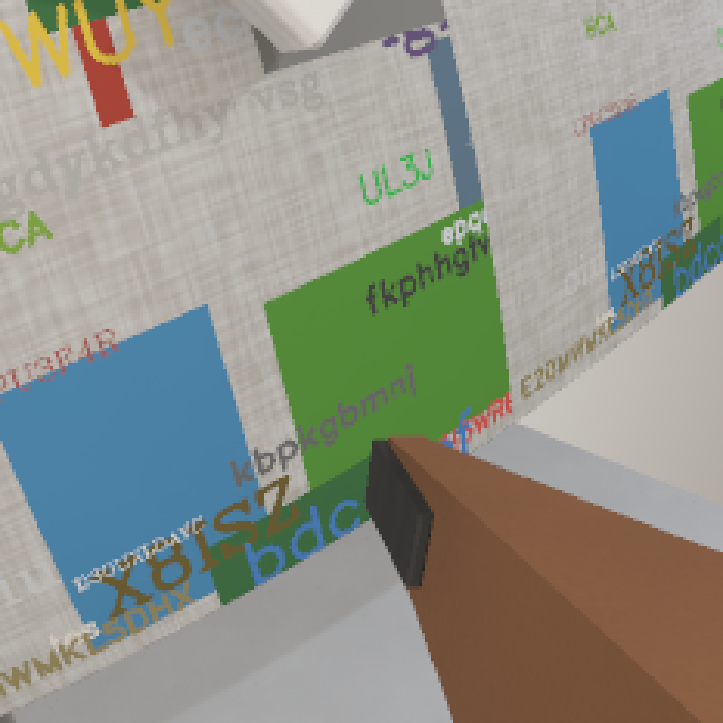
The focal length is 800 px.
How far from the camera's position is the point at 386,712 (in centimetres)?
51.6

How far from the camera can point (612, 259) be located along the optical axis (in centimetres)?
33.3

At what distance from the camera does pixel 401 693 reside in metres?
0.529

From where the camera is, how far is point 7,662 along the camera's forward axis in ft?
0.688

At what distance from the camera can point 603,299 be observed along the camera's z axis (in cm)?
33.5

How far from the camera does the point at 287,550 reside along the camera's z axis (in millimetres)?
261

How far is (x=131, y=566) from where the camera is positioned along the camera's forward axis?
0.226 metres

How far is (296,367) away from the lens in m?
0.243
